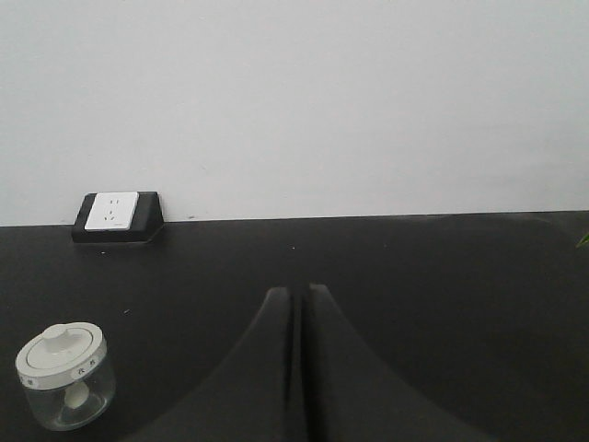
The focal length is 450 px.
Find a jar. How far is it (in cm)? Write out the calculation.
Pixel: (64, 368)
Edge pixels: (50, 326), (85, 424)
Apparent size = sqrt((85 - 50)**2 + (424 - 326)**2) = 104 px
Actual size ~ 10.5 cm
Distance = focal length * actual size / apparent size = 450 * 10.5 / 104 = 45.4 cm
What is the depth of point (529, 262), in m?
0.696
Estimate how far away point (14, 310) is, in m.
0.669
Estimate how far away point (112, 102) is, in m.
0.840
